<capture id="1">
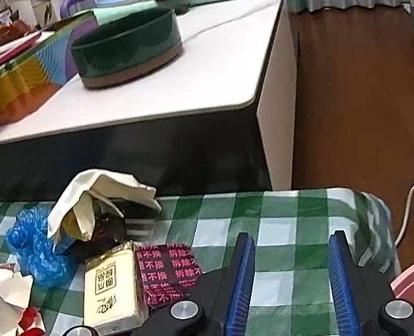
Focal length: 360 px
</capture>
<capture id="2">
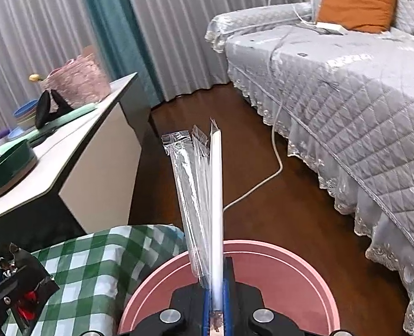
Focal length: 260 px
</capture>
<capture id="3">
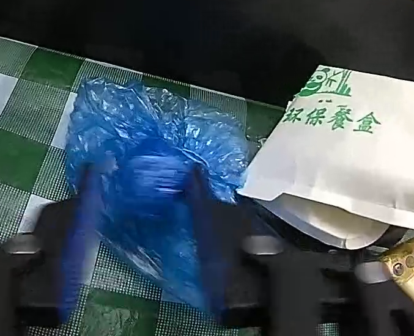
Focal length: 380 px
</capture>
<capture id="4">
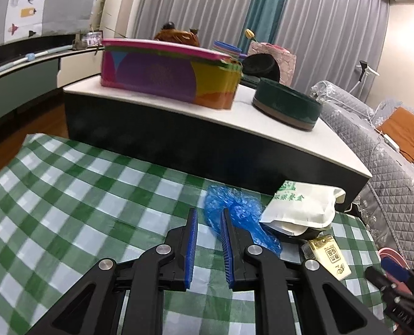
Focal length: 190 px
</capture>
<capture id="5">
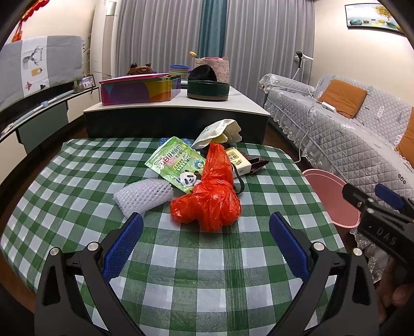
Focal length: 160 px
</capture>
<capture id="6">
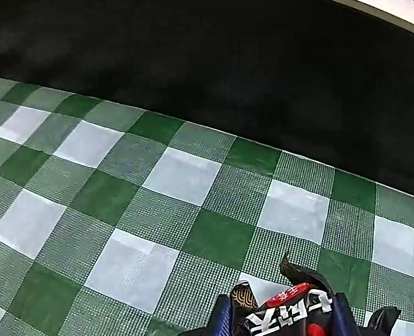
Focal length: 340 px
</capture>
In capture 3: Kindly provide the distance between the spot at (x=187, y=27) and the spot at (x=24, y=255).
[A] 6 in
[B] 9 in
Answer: A
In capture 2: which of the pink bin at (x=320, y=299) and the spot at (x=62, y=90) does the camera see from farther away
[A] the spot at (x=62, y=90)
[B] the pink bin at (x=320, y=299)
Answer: A
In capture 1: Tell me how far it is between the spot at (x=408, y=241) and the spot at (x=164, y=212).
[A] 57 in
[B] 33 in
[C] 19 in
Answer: C
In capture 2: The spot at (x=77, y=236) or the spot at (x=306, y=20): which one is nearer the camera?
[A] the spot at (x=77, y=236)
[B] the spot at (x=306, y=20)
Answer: A
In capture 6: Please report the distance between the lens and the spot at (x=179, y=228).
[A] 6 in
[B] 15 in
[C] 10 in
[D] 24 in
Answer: A
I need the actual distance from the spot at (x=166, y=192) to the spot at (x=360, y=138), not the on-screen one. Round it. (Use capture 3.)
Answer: 3 in
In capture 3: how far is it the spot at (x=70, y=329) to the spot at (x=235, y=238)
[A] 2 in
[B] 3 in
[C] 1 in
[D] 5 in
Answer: B
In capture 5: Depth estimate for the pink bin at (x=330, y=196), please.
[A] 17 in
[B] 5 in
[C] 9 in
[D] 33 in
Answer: A
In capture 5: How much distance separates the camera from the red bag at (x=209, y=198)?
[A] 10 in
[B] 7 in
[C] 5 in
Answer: B
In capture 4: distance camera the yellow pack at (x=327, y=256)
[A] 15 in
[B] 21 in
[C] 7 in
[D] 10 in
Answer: C
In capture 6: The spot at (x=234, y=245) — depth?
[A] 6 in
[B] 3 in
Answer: A
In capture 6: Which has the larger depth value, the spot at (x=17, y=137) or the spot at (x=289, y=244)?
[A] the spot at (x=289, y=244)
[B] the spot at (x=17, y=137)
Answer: B
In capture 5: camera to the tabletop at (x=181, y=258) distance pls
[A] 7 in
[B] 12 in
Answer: A
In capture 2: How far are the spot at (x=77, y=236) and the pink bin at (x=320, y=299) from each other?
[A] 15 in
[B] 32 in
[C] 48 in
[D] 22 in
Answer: A
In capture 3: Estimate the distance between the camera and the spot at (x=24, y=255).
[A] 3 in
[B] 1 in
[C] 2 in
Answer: A
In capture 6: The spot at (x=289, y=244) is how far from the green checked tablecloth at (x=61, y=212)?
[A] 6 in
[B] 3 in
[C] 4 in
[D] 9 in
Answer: C
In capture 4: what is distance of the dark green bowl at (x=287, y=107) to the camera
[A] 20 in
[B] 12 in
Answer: B
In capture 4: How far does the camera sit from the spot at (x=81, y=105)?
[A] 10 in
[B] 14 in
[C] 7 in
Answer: A
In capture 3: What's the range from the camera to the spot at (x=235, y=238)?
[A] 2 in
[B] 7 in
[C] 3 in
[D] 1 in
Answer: C
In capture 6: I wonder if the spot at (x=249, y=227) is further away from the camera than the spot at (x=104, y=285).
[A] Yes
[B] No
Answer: A
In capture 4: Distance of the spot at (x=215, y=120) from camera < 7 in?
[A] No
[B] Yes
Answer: A
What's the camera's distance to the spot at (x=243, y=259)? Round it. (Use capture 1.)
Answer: 4 in
